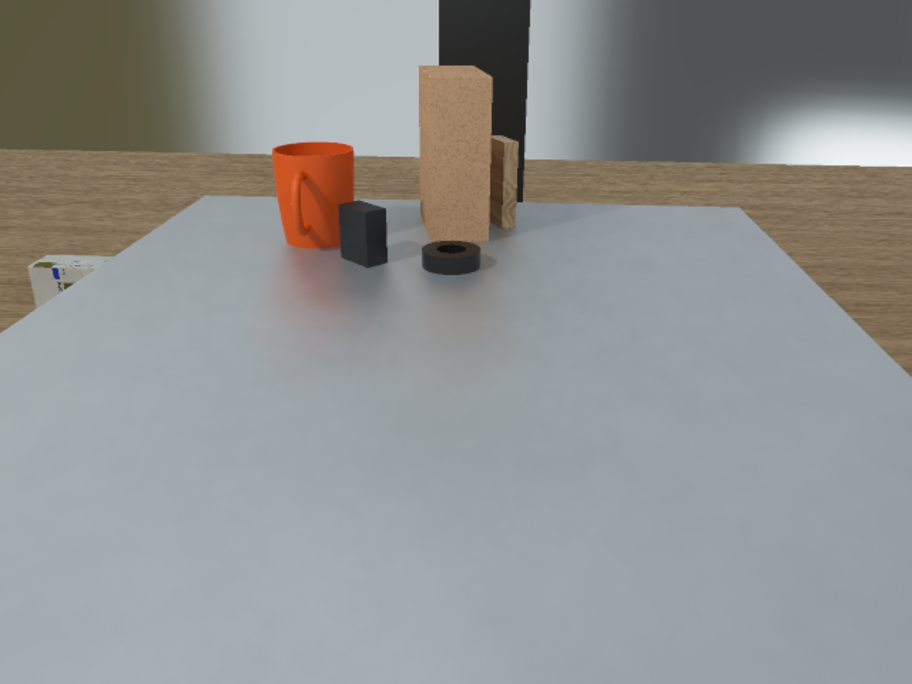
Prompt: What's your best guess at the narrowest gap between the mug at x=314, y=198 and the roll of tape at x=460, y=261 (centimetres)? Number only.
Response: 11.4

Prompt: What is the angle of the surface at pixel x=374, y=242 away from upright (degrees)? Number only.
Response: 0

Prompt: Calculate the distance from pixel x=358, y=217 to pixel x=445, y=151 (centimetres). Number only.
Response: 13.6

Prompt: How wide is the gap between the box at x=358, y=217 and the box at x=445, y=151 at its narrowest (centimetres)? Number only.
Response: 8.4

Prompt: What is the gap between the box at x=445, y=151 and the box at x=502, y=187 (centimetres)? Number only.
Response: 1.3

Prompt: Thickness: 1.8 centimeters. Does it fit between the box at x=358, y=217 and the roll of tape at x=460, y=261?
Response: Yes.

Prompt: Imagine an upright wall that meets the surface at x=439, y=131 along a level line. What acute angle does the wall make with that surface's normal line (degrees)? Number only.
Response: 90

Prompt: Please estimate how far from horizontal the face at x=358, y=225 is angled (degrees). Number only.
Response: 90

